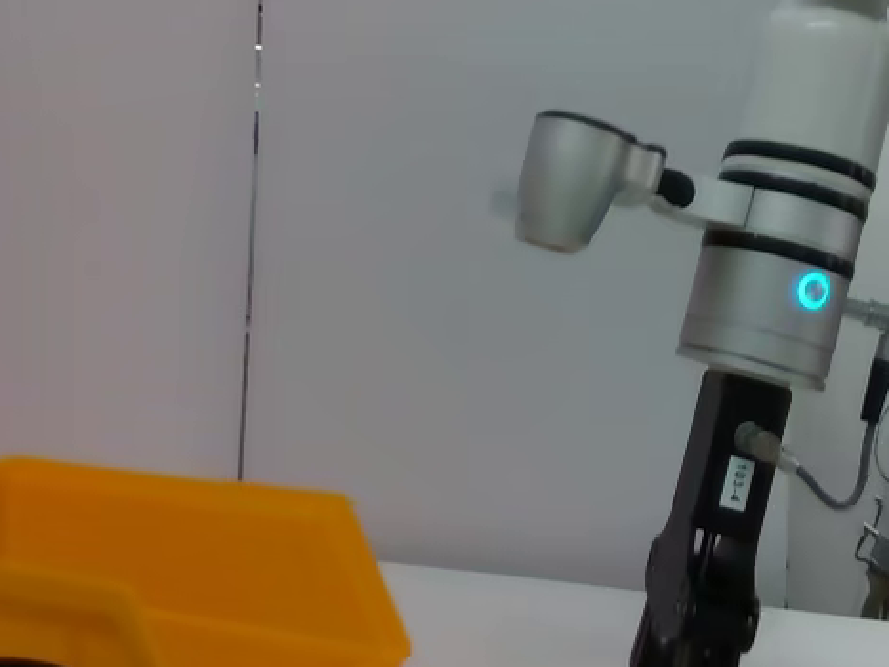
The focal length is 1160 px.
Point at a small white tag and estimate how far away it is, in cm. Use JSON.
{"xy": [739, 473], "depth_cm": 51.6}
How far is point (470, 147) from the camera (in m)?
0.844
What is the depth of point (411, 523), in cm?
83.5
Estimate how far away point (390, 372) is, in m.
0.844
